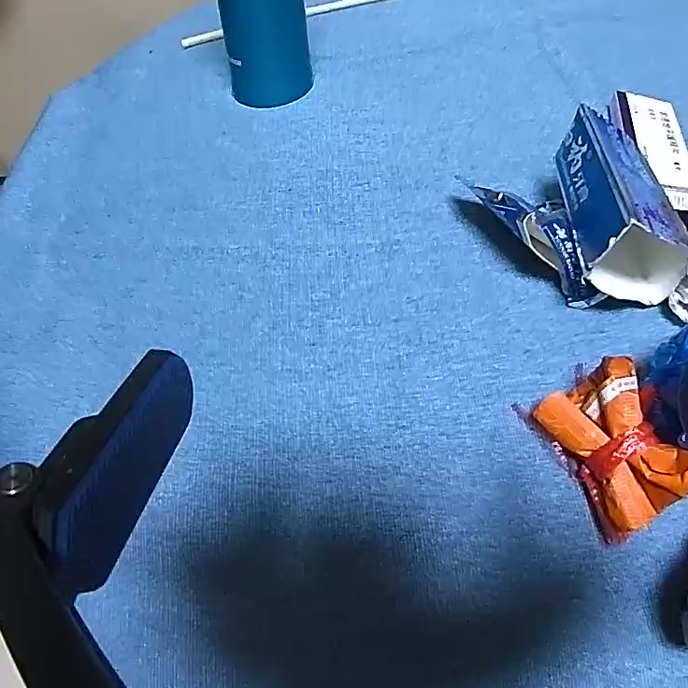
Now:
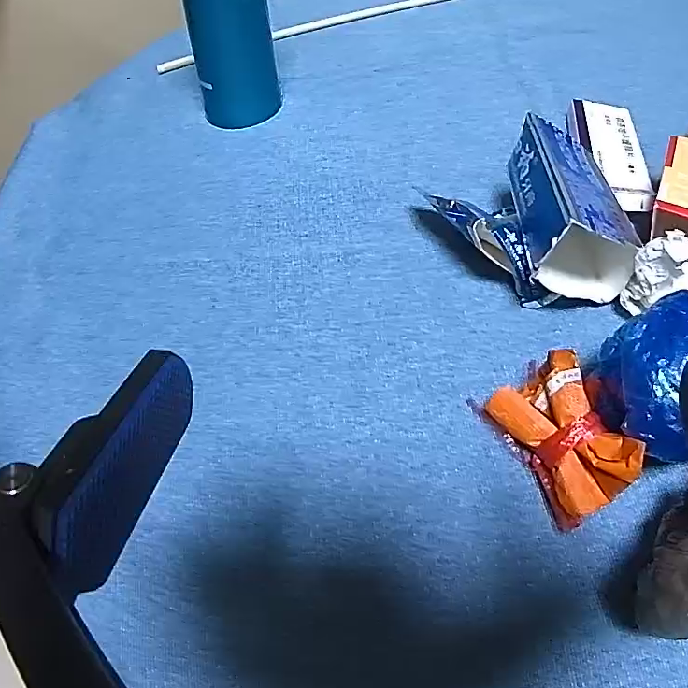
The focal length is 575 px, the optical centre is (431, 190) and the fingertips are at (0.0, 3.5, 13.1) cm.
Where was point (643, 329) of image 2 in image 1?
out of view
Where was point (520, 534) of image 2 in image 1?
[562, 546]
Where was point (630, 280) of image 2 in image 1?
[680, 283]
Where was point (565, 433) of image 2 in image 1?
[617, 443]
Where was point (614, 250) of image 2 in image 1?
[667, 252]
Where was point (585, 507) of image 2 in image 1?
[636, 521]
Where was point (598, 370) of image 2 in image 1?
[652, 378]
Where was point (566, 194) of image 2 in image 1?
[624, 192]
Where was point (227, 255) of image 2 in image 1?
[256, 242]
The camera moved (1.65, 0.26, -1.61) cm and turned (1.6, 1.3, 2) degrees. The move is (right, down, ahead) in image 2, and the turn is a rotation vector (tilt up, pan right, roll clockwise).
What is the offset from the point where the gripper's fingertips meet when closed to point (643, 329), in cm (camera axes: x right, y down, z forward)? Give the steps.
Match in image 1: out of view, so can't triangulate
Depth by eye ≈ 21.0 cm
Right of the camera ≈ 8.3 cm
Down from the camera ≈ 5.4 cm
Offset = (right, down, depth) - fingertips = (8.3, 5.4, 21.0) - (0.0, 3.5, 13.1) = (8.3, 1.9, 7.9) cm
Between the fingers? no
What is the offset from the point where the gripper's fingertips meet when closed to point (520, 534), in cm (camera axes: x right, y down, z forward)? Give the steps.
Match in image 1: (562, 546)
Lens distortion: too large to triangulate
Depth by eye ≈ 19.6 cm
Right of the camera ≈ 3.5 cm
Down from the camera ≈ 13.6 cm
Offset = (right, down, depth) - fingertips = (3.5, 13.6, 19.6) - (0.0, 3.5, 13.1) = (3.5, 10.1, 6.5) cm
Between the fingers? no
